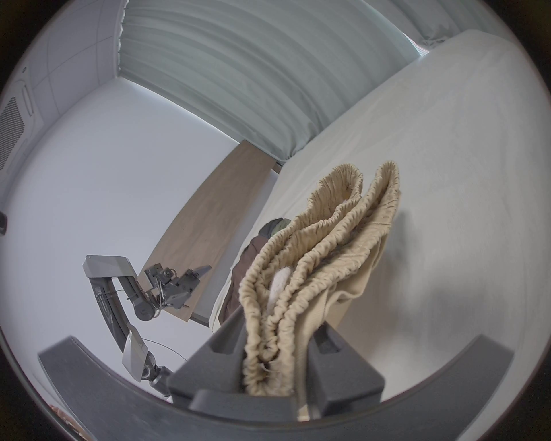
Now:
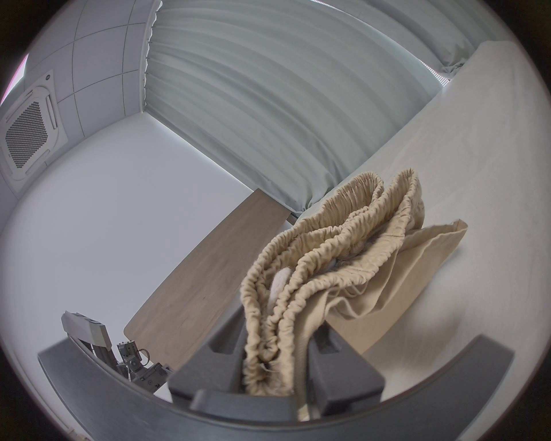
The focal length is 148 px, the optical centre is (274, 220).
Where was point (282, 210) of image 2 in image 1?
[268, 159]
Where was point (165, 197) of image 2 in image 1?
[154, 154]
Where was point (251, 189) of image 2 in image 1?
[237, 141]
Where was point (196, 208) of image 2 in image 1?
[186, 161]
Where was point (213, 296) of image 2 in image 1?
[214, 237]
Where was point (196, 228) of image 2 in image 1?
[189, 180]
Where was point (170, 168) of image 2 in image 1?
[155, 127]
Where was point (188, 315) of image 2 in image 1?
[194, 257]
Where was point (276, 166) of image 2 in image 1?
[262, 117]
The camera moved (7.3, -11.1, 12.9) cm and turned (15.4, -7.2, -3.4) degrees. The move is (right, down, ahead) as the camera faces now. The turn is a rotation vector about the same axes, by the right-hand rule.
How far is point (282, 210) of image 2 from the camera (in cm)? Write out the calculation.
Match in image 1: (268, 159)
Lens distortion: small
With the camera's turn undone = (268, 159) rotated by (-15.4, 7.2, 3.4) degrees = (289, 202)
Shift in y = 202 - 210 = -8 px, too small to triangulate
Depth ~ 135.4 cm
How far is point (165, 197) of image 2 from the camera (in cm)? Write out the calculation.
Match in image 1: (154, 154)
Lens distortion: too large to triangulate
Depth ~ 101.9 cm
